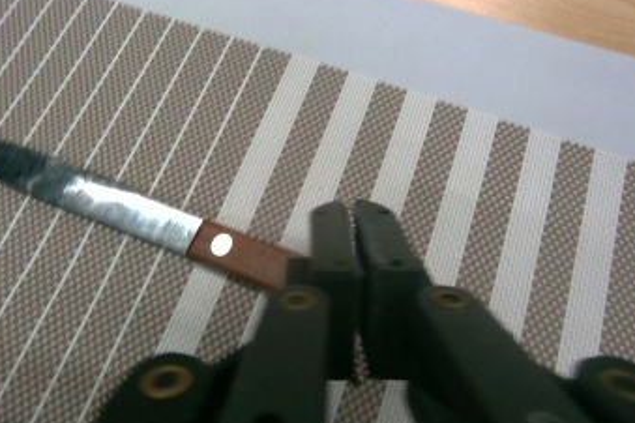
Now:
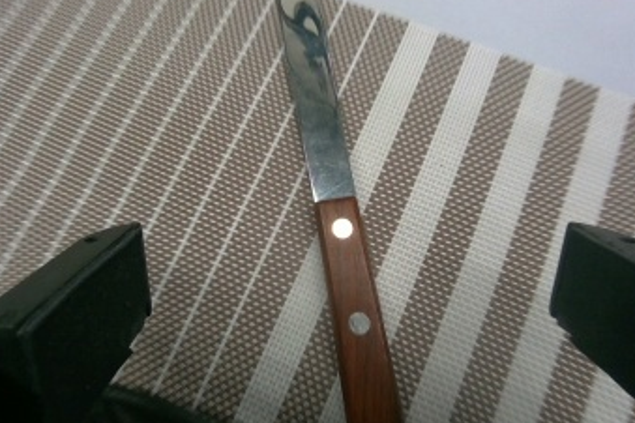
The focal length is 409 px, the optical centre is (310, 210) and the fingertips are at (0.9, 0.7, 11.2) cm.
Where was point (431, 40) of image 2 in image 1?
[312, 69]
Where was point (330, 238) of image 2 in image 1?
[214, 257]
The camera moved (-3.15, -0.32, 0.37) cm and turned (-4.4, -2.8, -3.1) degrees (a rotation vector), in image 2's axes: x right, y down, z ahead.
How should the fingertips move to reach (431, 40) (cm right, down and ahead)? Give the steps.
Match in image 1: (312, 69)
Lens distortion: small
Without the rotation = (312, 69) rotated by (4.4, 2.8, 3.1) degrees = (341, 33)
Shift in x = 341 - 431 = -90 px
Pixels from centre = 341 - 310 = 31 px
Depth = (focal length * move right - pixels from centre * move ahead) / shift = (409 * (-3.15) - 31 * 0.37) / (-90) = (-1288.35 - 11.47) / (-90) = -1299.82 / (-90) = 14.4 cm
Right of the camera = (x - centre x) * depth / focal length = (431 - 310) * 14.4 / 409 = 4.3 cm
Down from the camera = (y - centre y) * depth / focal length = (40 - 210) * 14.4 / 409 = -6.0 cm
Offset = (right, down, depth) - fingertips = (4.3, -6.0, 14.4) - (0.9, 0.7, 11.2) = (3.4, -6.7, 3.2) cm
Is that point where the fingertips would close? no
